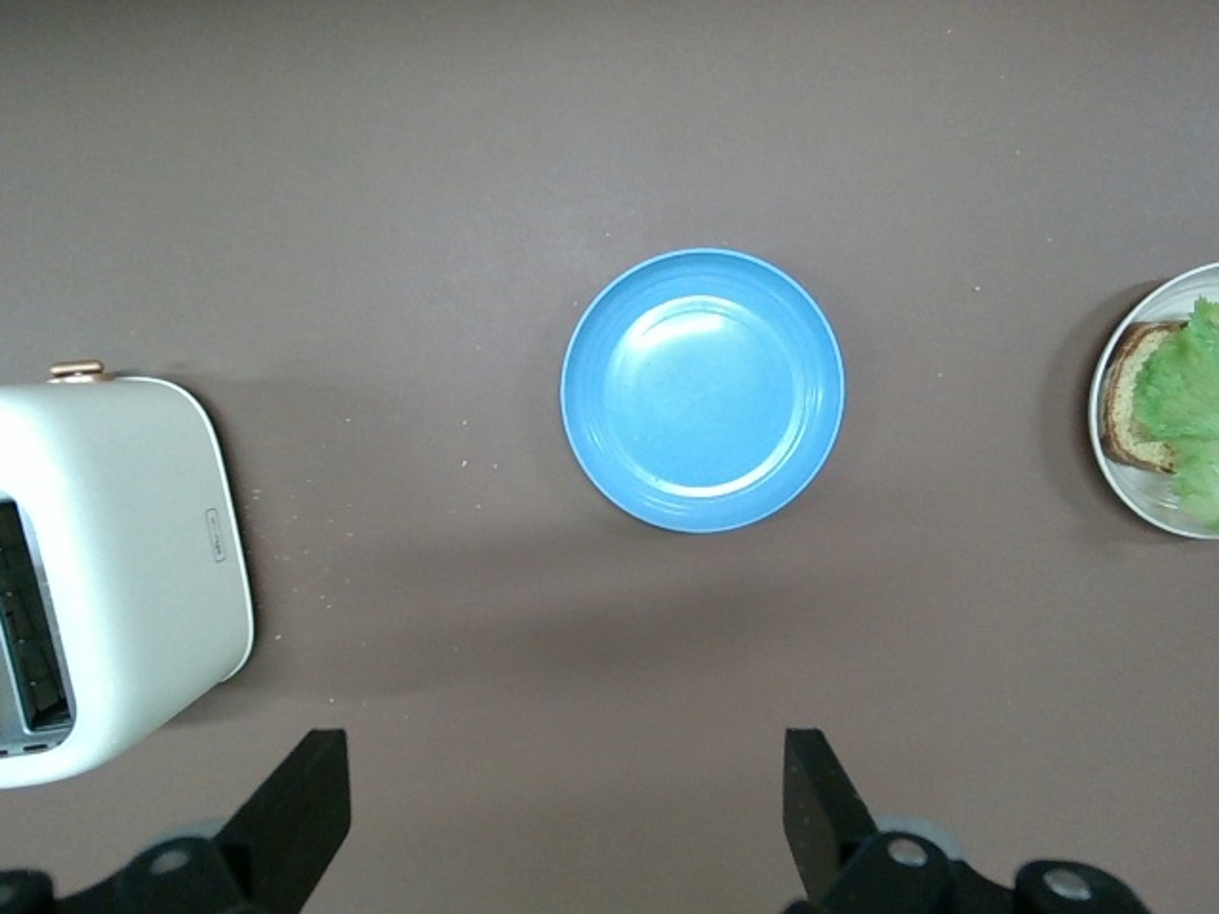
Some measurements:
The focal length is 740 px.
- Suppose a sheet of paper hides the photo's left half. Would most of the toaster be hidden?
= yes
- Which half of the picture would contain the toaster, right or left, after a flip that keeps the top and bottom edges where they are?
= right
